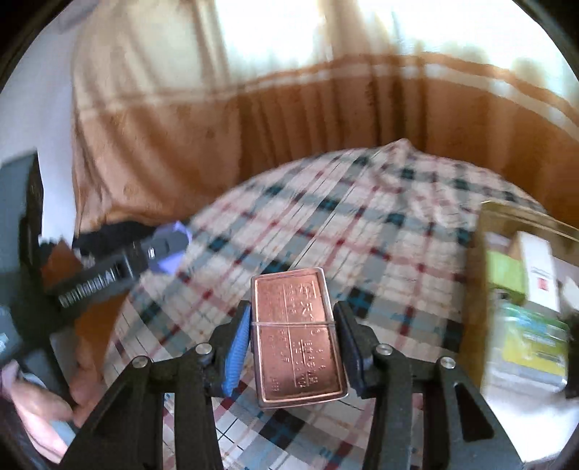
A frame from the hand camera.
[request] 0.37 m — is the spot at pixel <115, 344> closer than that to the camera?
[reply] yes
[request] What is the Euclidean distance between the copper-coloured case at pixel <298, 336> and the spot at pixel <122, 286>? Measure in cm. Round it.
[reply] approx. 9 cm
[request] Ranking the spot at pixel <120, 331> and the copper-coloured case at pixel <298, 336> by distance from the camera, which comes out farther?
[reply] the spot at pixel <120, 331>
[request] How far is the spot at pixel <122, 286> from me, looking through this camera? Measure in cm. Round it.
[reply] approx. 8 cm
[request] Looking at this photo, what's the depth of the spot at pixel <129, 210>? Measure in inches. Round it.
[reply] approx. 31 in
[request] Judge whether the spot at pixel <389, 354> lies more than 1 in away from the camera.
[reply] yes
